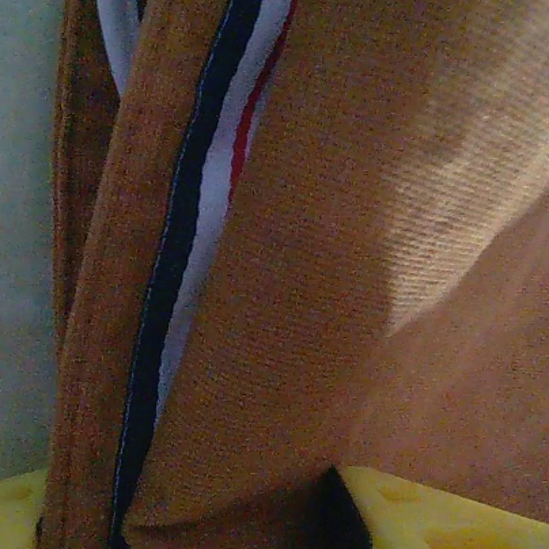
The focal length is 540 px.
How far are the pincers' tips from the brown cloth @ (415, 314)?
From the end effector fingertips to the brown cloth it is 1.7 inches.
